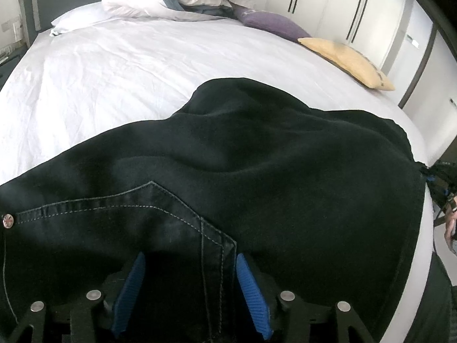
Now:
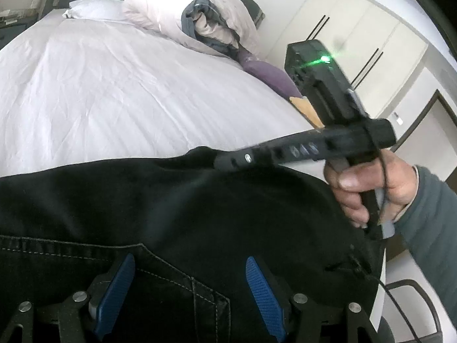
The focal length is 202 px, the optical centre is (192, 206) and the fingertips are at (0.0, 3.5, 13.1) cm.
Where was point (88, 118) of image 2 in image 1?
[96, 108]
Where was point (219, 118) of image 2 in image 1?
[221, 73]
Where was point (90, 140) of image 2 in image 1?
[100, 124]
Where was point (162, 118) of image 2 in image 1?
[162, 88]
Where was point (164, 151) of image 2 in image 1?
[167, 113]
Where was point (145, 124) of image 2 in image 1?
[147, 97]
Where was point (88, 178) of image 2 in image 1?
[96, 147]
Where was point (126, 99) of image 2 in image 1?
[127, 83]
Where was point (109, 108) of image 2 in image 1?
[112, 95]
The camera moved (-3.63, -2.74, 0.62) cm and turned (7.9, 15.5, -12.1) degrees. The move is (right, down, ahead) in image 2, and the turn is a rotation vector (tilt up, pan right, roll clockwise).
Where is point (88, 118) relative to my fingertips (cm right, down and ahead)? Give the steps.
In image 1: (96, 108)
Lens distortion: noticeable, but triangulation still works here
With the camera's turn undone = (96, 108) rotated by (-7.9, -15.5, 12.1) degrees = (52, 102)
Parallax in x = 52 - 88 = -36 px
Pixels from centre = 52 - 192 = -140 px
Depth = (focal length * move right - pixels from centre * move ahead) / parallax = (202 * (-3.63) - (-140) * 0.62) / (-36) = (-733.26 - (-86.8)) / (-36) = -646.46 / (-36) = 18.0 cm
Right of the camera: about -11.0 cm
Down from the camera: about -9.4 cm
From the fingertips = (right, down, depth) - fingertips = (-11.0, -9.4, 18.0) - (0.0, 3.5, 13.1) = (-11.0, -12.9, 4.9) cm
Between the fingers? no
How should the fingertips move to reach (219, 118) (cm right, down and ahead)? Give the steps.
In image 1: (221, 73)
Lens distortion: too large to triangulate
Depth by eye: about 30.3 cm
Right of the camera: about 4.4 cm
Down from the camera: about -14.2 cm
From the fingertips = (right, down, depth) - fingertips = (4.4, -14.2, 30.3) - (0.0, 3.5, 13.1) = (4.4, -17.7, 17.2) cm
Between the fingers? no
